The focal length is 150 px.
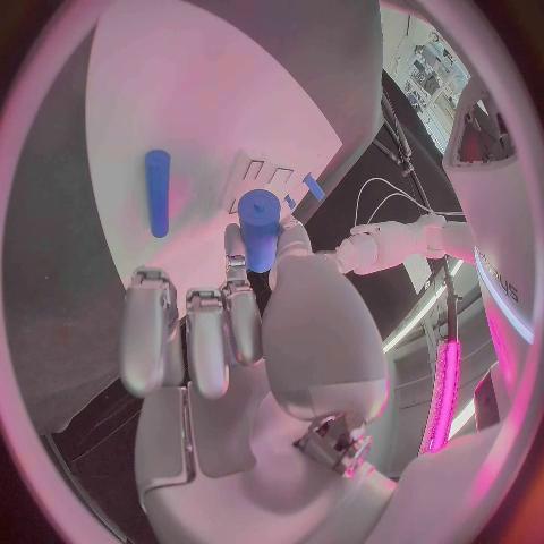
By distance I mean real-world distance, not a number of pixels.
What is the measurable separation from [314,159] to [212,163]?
0.626 ft

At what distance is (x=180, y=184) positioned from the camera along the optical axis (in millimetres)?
93

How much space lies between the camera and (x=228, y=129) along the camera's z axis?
8.8 cm

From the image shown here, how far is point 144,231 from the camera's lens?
9.3 cm

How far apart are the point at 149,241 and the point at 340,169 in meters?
0.535

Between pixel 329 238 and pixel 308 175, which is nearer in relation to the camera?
pixel 308 175

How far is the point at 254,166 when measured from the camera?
4.83 inches

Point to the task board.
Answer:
(204, 101)

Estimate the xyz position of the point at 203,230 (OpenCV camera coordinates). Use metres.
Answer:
(-0.069, -0.036, 0.156)

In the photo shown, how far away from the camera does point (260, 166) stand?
5.06 inches

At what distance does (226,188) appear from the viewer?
0.135m

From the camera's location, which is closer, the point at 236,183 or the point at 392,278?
the point at 236,183

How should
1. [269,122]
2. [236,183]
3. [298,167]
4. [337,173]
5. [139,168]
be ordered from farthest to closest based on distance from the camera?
[337,173]
[298,167]
[236,183]
[269,122]
[139,168]

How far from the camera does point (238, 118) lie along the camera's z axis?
0.281ft

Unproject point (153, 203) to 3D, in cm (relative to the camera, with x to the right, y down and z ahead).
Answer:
(-6.7, -3.2, 7.2)

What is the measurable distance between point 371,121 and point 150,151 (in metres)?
0.483

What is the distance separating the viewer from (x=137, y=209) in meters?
0.077

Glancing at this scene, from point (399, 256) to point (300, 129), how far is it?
14.22 inches
